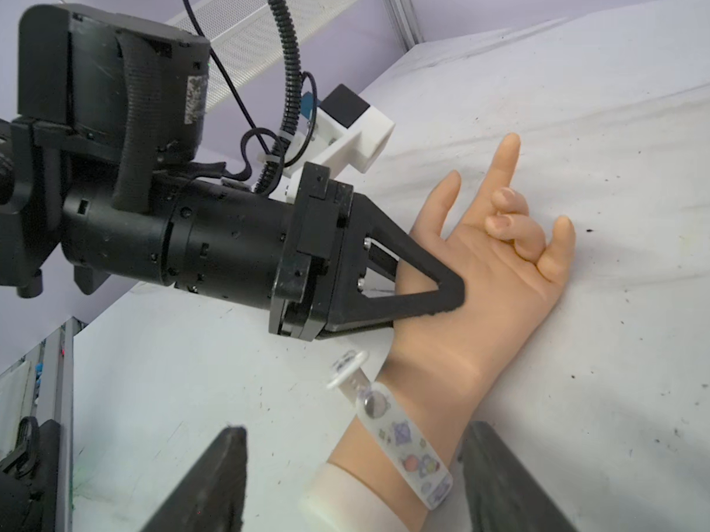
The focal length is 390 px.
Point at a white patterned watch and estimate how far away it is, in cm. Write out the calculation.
Pixel: (403, 452)
Edges: (339, 360), (448, 493)
Size in pixels = √((448 − 339)² + (493 − 360)²) = 172 px
Actual size ≈ 7.0 cm
Distance from the camera = focal length × actual size ÷ size in pixels = 390 × 7.0 ÷ 172 = 15.9 cm
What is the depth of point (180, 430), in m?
0.300
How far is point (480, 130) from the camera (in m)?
0.417
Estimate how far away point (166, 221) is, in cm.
18.2
